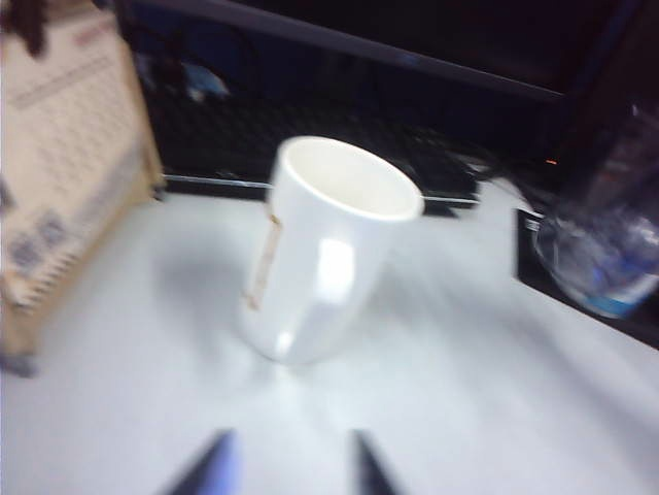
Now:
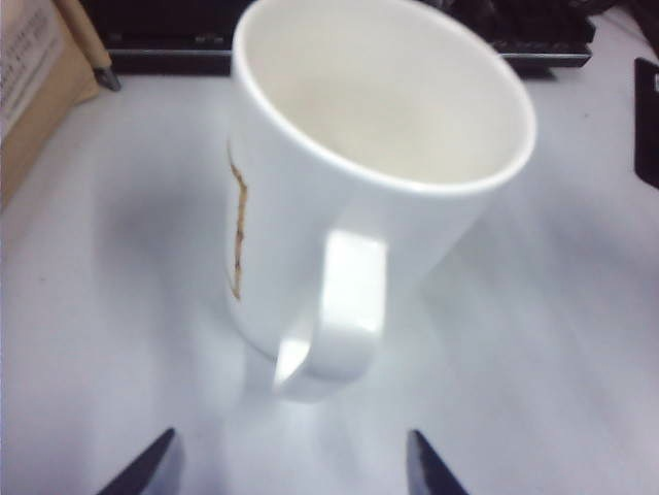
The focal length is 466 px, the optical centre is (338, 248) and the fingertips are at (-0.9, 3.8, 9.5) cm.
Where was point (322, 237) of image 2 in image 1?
[319, 243]
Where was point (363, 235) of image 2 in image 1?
[341, 242]
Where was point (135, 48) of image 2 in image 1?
[181, 175]
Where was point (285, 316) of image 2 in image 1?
[290, 308]
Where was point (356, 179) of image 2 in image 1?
[340, 210]
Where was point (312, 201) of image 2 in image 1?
[317, 224]
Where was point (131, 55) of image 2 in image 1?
[176, 179]
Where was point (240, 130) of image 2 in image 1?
[282, 194]
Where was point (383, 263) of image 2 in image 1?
[351, 254]
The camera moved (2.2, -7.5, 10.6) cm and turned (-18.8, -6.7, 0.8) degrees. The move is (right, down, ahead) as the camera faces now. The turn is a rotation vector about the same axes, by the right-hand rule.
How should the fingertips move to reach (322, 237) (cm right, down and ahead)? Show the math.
Match in image 1: (319, 243)
Lens distortion: small
Corrected for the turn = (319, 243) rotated by (18.8, 6.7, -0.8) degrees = (373, 83)
Disparity in y = 83 - 237 = -154 px
Pixels from centre = 83 - 248 = -165 px
Depth = (focal length * move down - pixels from centre * move ahead) / disparity = (466 * (-7.5) - (-165) * 10.6) / (-154) = (-3495 - (-1749)) / (-154) = -1746 / (-154) = 11.3 cm
Right of the camera = (x - centre x) * depth / focal length = (322 - 338) * 11.3 / 466 = -0.4 cm
Down from the camera = (y - centre y) * depth / focal length = (237 - 248) * 11.3 / 466 = -0.3 cm
Offset = (right, down, depth) - fingertips = (-0.4, -0.3, 11.3) - (-0.9, 3.8, 9.5) = (0.5, -4.1, 1.8) cm
Is that point where the fingertips would close? no
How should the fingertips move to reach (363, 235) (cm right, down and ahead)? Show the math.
Match in image 1: (341, 242)
Lens distortion: small
Corrected for the turn = (341, 242) rotated by (18.8, 6.7, -0.8) degrees = (397, 81)
Disparity in y = 81 - 235 = -154 px
Pixels from centre = 81 - 248 = -167 px
Depth = (focal length * move down - pixels from centre * move ahead) / disparity = (466 * (-7.5) - (-167) * 10.6) / (-154) = (-3495 - (-1770.2)) / (-154) = -1724.8 / (-154) = 11.2 cm
Right of the camera = (x - centre x) * depth / focal length = (363 - 338) * 11.2 / 466 = 0.6 cm
Down from the camera = (y - centre y) * depth / focal length = (235 - 248) * 11.2 / 466 = -0.3 cm
Offset = (right, down, depth) - fingertips = (0.6, -0.3, 11.2) - (-0.9, 3.8, 9.5) = (1.5, -4.1, 1.7) cm
Is that point where the fingertips would close? no
